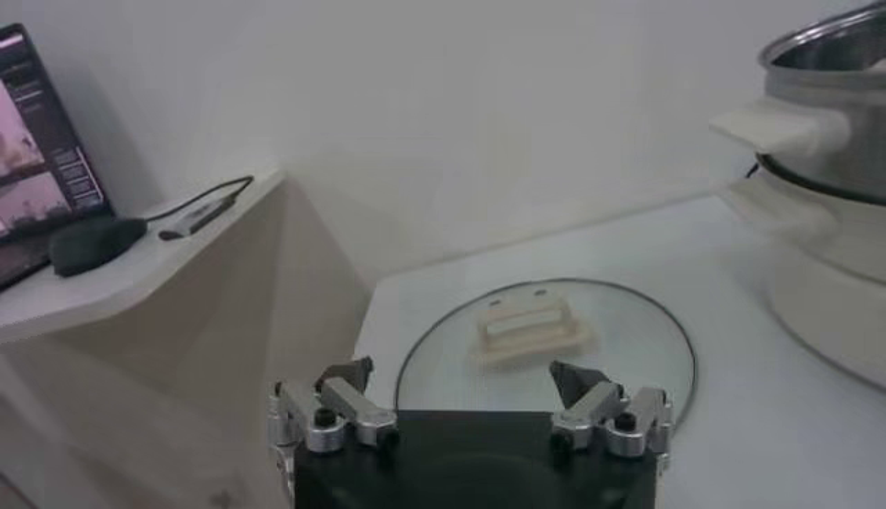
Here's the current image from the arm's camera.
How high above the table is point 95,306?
It's 202 mm up.
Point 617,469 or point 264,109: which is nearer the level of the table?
Point 617,469 is lower.
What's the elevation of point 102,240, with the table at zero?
Its height is 225 mm.
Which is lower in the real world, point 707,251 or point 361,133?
Point 707,251 is lower.
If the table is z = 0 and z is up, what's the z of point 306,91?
It's 279 mm up.
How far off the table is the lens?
It's 307 mm up.
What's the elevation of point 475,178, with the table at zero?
It's 107 mm up.
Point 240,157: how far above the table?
Its height is 227 mm.
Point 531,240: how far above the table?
Its height is 0 mm.
